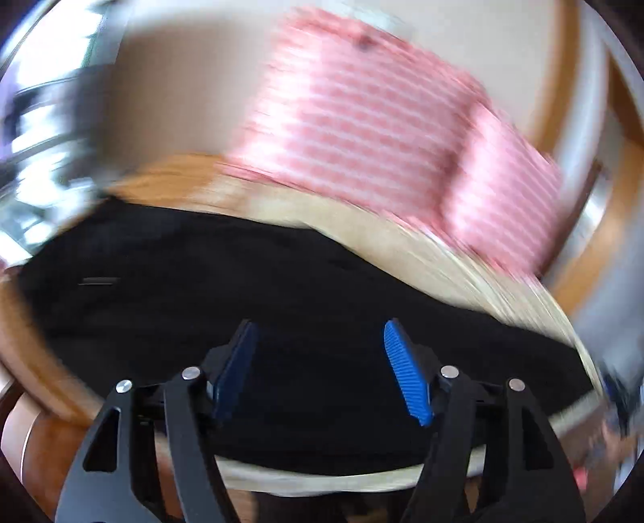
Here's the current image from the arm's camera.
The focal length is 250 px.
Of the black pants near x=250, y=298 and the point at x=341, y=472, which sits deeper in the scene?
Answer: The black pants near x=250, y=298
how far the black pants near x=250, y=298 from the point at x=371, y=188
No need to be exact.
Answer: About 38 cm
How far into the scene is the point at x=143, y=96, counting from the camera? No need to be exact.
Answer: About 47 cm
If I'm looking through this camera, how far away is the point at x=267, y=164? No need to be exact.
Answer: About 49 cm
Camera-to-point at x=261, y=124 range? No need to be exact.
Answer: About 50 cm
